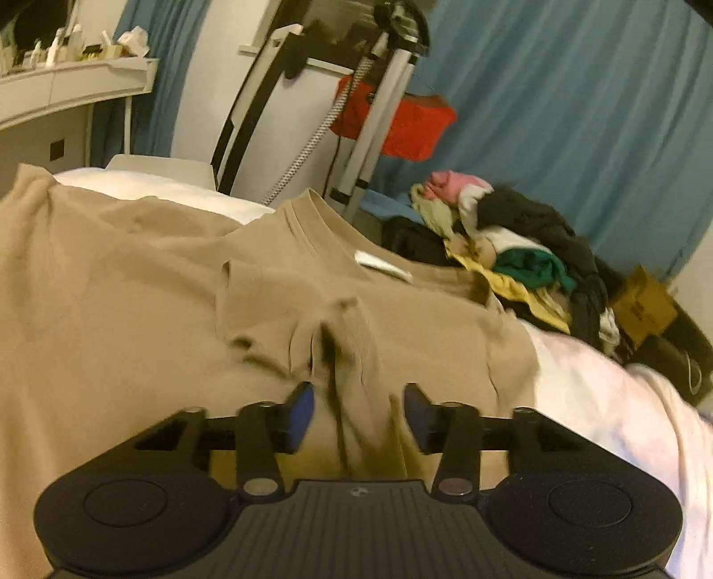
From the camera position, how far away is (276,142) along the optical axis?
4.011ft

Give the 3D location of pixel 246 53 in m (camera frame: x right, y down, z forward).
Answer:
(-0.479, -1.092, 1.024)

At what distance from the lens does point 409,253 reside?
0.865 m

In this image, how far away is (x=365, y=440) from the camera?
13.7 cm

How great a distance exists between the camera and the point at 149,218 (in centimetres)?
20.5

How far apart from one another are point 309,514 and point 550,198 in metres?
1.434

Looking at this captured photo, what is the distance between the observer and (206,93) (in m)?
1.127

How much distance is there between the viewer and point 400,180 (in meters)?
1.169

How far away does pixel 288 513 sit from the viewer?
0.174ft

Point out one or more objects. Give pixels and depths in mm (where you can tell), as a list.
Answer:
- cardboard box (642, 303): 1056 mm
- exercise machine (384, 107): 632 mm
- tan t-shirt (134, 285): 159 mm
- white shelf (67, 85)

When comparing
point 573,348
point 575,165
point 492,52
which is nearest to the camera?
point 573,348

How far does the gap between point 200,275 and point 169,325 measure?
0.037 metres

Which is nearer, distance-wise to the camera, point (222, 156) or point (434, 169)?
point (222, 156)

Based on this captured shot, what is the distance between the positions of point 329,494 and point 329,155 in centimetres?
123.0

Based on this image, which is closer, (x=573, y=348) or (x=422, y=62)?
(x=573, y=348)

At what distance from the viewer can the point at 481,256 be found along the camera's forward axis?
2.913 feet

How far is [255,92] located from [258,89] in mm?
15

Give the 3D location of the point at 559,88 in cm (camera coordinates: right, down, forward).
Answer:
(76.1, -85.7, 88.1)
